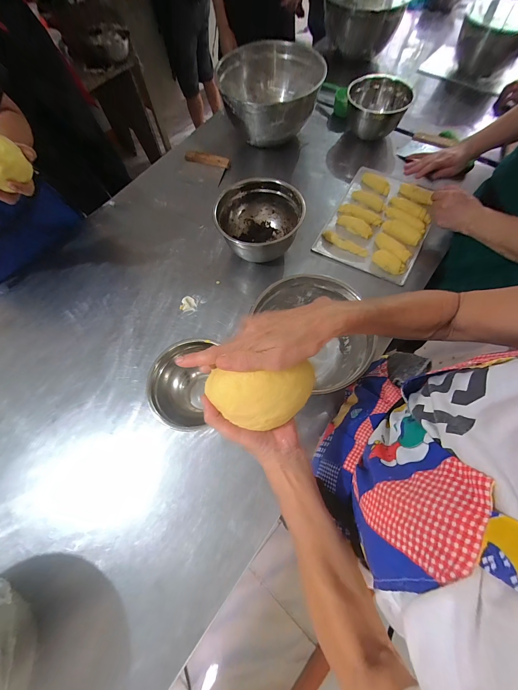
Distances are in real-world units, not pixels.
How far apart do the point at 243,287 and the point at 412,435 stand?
0.522 metres

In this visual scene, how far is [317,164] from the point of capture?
2.697 feet

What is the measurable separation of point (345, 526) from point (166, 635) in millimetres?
360

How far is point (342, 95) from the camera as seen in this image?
0.761m

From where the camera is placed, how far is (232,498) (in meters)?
0.499

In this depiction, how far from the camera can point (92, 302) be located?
26.70 inches

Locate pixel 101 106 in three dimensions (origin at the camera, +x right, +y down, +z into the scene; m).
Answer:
(-0.920, -1.395, 1.535)

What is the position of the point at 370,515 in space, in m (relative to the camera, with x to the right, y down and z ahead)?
(0.094, 0.144, 0.221)

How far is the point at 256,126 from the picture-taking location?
0.727 metres

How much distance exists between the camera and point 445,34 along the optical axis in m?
1.061

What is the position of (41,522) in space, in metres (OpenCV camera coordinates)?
(-0.401, 0.326, 0.483)

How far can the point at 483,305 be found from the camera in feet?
0.945

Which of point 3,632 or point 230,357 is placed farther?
point 3,632

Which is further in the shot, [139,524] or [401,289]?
[401,289]

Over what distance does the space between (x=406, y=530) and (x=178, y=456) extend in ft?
1.457

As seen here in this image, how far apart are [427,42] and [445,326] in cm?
147.6

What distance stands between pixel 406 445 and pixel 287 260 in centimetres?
57.1

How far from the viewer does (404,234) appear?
0.680m

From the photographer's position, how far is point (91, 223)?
760 mm

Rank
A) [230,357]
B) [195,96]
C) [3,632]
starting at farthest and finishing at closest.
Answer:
[195,96] → [3,632] → [230,357]

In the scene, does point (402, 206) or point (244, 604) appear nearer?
point (402, 206)

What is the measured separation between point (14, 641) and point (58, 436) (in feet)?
0.979

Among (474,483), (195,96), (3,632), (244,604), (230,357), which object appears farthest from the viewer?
(195,96)
